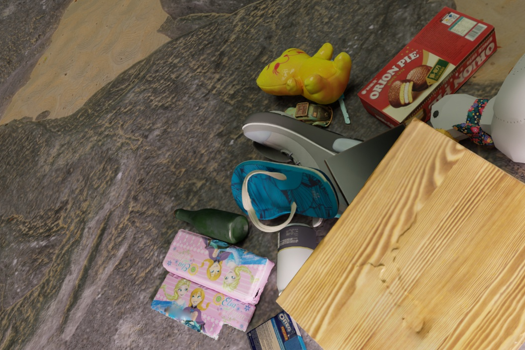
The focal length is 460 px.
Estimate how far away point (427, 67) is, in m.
0.789
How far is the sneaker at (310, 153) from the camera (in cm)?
77.5
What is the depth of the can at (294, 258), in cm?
74.5
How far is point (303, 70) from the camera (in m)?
0.878
